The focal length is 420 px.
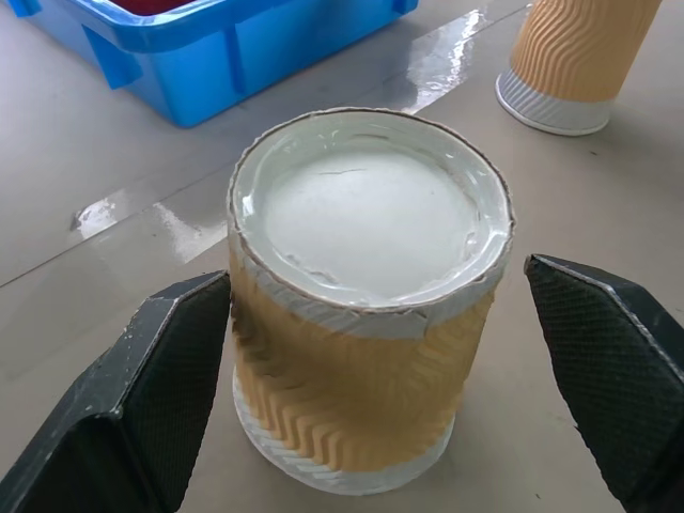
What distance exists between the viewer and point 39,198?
0.184m

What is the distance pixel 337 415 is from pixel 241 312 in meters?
0.030

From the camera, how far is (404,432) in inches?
3.85

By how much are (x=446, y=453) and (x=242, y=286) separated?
0.260 ft

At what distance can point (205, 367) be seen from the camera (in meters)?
0.083

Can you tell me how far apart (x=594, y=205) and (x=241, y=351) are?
0.177 metres

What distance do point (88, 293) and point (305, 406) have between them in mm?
107

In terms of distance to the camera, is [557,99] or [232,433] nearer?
[232,433]

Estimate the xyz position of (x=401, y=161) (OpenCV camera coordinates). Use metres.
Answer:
(0.013, -0.022, 0.096)

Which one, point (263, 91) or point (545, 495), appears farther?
point (263, 91)

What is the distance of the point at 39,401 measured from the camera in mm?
126

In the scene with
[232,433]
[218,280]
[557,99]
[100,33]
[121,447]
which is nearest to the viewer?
[121,447]

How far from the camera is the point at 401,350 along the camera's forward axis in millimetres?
76

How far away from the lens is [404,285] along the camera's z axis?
2.92 inches

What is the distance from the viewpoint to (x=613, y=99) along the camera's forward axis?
0.763ft

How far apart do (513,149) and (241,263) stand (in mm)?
188

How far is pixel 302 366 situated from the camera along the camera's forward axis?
82 millimetres

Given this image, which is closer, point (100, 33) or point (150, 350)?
point (150, 350)

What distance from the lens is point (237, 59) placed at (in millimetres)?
211

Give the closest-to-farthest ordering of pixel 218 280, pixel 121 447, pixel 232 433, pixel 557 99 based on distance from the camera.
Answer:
pixel 121 447
pixel 218 280
pixel 232 433
pixel 557 99

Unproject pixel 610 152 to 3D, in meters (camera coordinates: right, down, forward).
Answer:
(0.143, -0.056, 0.224)

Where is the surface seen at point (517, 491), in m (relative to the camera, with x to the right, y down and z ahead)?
(0.047, 0.063, 0.112)

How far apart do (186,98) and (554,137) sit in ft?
0.644
